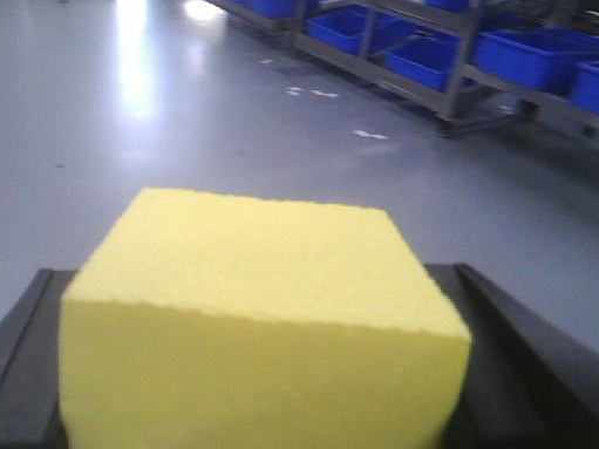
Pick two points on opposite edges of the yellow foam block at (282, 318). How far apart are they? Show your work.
Real size ≈ 5.5 cm
Edge pixels: (60, 318), (463, 318)
Size in the image = 463 − 60 = 403 px
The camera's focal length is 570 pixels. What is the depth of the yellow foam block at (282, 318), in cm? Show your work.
Depth = focal length × real size / size in the image = 570 × 5.5 / 403 = 7.8 cm
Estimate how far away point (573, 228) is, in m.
2.177
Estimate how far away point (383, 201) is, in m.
2.233
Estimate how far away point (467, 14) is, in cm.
281.1
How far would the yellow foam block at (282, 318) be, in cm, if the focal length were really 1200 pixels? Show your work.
Depth = focal length × real size / size in the image = 1200 × 5.5 / 403 = 16.4 cm
